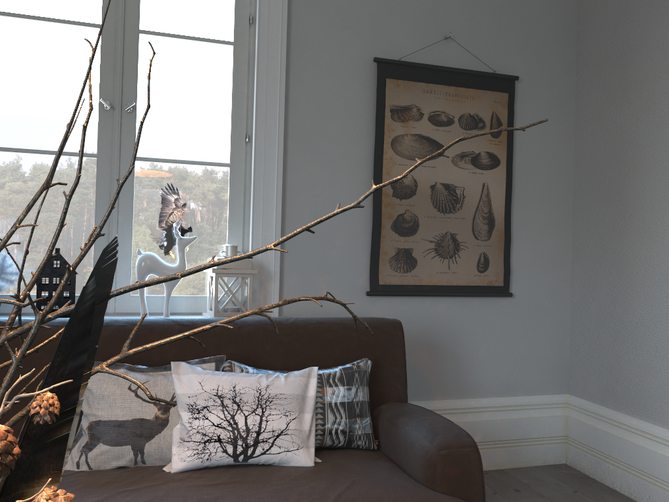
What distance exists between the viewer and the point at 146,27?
2546mm

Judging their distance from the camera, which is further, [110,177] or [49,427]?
[110,177]

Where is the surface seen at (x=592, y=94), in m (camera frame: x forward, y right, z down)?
(3.01, 1.34, -0.79)

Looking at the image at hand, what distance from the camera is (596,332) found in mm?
2922

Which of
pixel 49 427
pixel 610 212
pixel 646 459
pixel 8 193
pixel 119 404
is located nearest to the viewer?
pixel 49 427

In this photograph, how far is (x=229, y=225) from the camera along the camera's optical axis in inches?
104

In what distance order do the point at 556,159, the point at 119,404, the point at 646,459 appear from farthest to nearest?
the point at 556,159 → the point at 646,459 → the point at 119,404

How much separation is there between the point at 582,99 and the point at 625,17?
0.43 metres

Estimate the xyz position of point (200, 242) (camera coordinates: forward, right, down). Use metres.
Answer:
(2.61, -0.60, -0.02)

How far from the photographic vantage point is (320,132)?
2.72 meters

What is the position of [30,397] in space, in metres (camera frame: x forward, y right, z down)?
(1.78, -0.94, 0.46)

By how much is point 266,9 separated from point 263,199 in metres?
0.86

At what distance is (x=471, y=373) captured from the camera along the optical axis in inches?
116

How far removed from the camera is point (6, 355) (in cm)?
179

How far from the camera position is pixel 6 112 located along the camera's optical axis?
2.39m

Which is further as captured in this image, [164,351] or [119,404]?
[164,351]

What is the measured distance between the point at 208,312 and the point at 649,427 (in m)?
2.01

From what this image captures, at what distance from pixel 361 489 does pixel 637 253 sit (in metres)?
1.86

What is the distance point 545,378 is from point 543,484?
55 centimetres

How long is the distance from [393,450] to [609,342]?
1.53 meters

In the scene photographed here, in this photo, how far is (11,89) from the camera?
7.85 feet

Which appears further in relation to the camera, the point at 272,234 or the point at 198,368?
the point at 272,234

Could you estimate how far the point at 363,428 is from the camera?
1.91m
